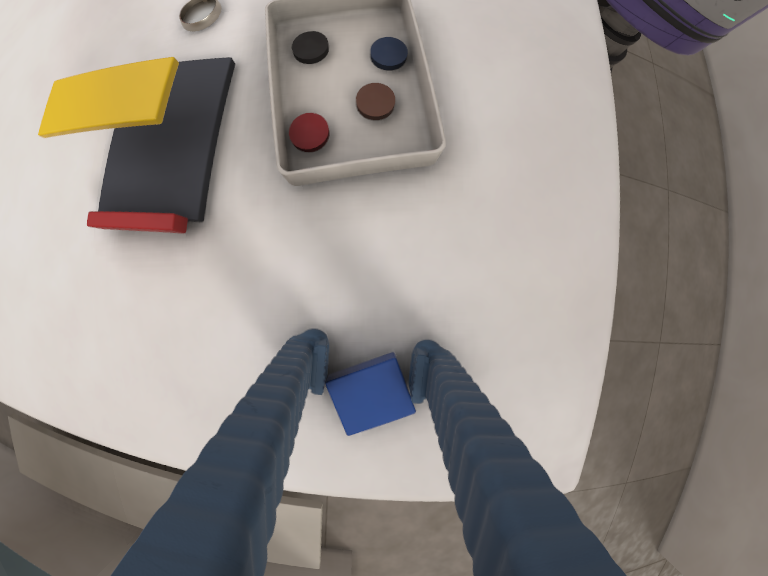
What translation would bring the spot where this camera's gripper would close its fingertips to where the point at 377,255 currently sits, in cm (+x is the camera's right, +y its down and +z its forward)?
(0.7, -8.9, 1.0)

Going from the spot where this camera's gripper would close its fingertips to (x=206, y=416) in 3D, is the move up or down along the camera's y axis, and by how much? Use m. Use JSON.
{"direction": "down", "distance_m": 0.057}

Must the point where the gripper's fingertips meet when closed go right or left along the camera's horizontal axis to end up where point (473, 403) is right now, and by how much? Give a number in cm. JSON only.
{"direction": "right", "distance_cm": 5.4}

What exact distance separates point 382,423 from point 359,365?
5.1cm

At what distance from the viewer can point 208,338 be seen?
0.989 ft

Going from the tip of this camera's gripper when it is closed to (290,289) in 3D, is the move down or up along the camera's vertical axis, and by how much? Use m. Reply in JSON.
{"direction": "up", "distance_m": 0.061}

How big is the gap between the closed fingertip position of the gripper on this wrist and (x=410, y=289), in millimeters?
71

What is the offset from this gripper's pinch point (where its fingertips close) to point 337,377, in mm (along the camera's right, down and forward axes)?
(-25, 8, -12)

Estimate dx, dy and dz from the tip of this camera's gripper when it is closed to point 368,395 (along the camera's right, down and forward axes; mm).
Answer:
(0, 22, -13)

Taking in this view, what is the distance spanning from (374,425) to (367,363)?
0.167 feet

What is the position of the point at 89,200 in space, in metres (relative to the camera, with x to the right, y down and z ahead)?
(-0.303, -0.090, 0.290)

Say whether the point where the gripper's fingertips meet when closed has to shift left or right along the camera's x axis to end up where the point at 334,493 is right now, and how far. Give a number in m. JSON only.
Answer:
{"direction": "left", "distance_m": 0.035}

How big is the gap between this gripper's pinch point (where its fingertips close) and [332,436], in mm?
78

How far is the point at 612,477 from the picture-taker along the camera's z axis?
3.782 feet

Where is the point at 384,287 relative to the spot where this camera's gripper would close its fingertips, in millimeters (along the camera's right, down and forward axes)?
(12, -63, 11)

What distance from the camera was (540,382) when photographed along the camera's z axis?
31.7 centimetres

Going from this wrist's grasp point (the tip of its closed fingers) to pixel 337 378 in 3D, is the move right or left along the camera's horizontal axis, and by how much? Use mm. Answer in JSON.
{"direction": "left", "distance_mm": 24}

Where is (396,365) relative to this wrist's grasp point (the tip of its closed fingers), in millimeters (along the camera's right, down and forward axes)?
(22, -2, -13)

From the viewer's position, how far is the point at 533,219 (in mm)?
312

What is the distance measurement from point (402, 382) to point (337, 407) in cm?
5.5
